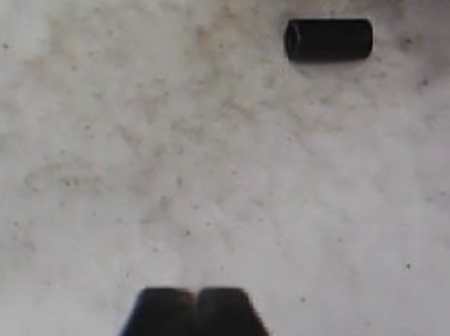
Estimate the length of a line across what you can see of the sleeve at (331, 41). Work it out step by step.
True size ≈ 3.7 cm
Edges: (283, 41), (371, 41)
Apparent size = 371 − 283 = 88 px
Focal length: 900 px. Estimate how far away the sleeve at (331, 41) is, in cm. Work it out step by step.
Depth = focal length × true size / apparent size = 900 × 3.7 / 88 = 37.8 cm
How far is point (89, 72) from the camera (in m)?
0.365
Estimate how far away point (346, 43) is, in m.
0.379
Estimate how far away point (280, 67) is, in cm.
38.3
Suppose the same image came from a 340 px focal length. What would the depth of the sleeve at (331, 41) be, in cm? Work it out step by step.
Depth = focal length × true size / apparent size = 340 × 3.7 / 88 = 14.3 cm
